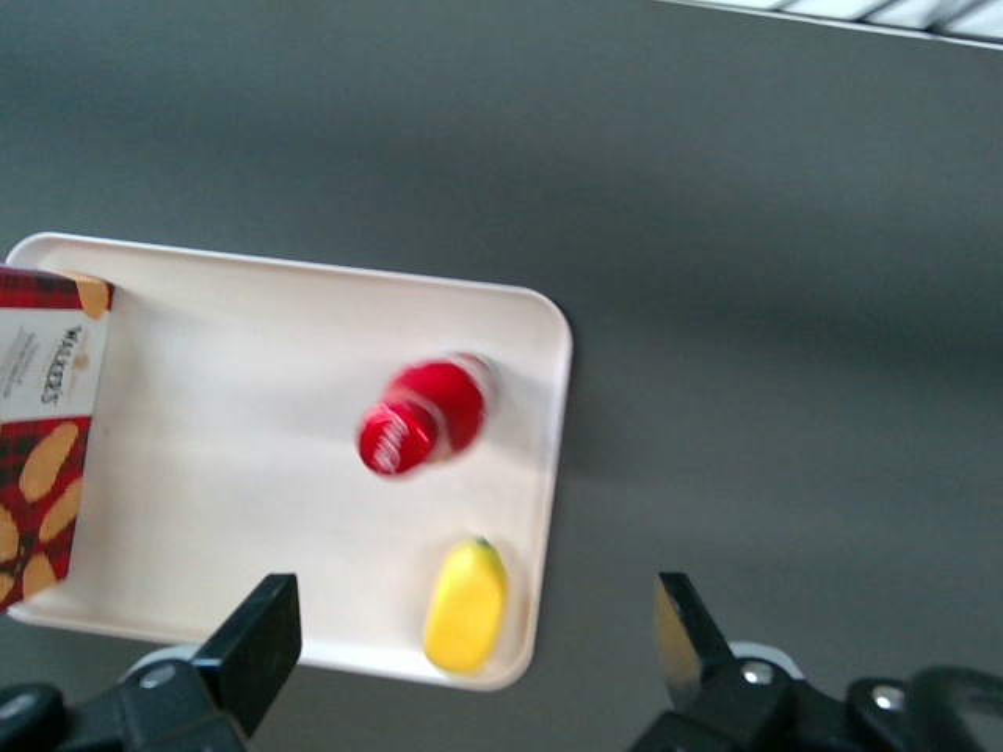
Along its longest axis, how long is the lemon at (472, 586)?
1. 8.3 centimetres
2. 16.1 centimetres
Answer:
1. 8.3 centimetres
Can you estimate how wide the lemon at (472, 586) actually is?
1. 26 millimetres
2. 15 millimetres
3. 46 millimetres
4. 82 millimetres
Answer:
3. 46 millimetres
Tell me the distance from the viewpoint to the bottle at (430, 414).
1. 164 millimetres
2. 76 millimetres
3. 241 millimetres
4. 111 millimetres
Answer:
3. 241 millimetres
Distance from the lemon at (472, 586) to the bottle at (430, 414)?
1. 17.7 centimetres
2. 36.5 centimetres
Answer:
1. 17.7 centimetres
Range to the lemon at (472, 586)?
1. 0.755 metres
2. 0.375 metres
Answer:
2. 0.375 metres
